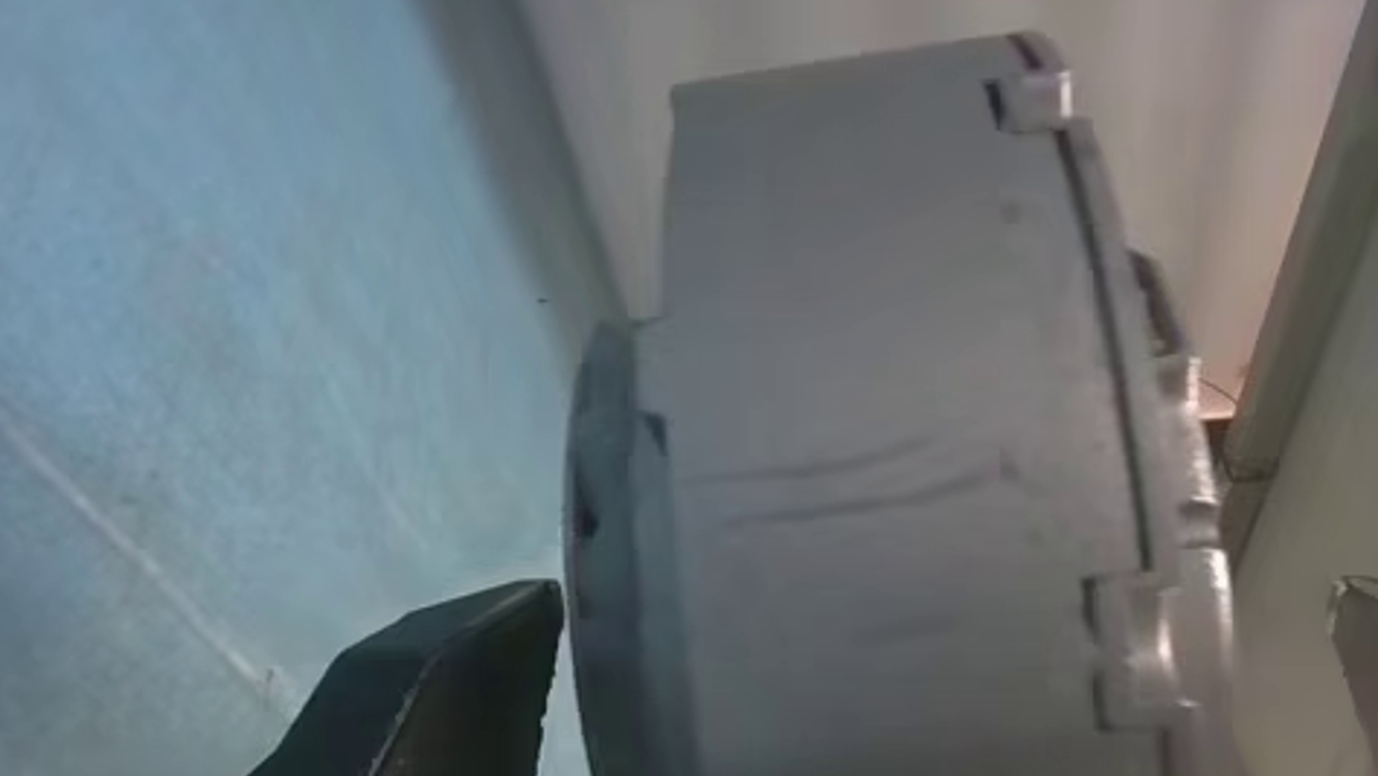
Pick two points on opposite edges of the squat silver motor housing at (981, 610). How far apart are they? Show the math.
Actual size: about 4.5 cm
Endpoints: (573, 636), (1226, 596)
Size in pixels = sqrt((1226 - 573)^2 + (636 - 596)^2) = 654 px
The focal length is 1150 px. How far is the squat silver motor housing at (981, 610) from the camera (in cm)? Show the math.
Distance = focal length * actual size / size in pixels = 1150 * 4.5 / 654 = 7.9 cm
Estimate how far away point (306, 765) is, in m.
0.070
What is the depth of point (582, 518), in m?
0.082
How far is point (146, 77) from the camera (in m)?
0.211
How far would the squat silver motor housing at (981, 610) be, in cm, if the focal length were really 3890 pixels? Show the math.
Distance = focal length * actual size / size in pixels = 3890 * 4.5 / 654 = 26.8 cm
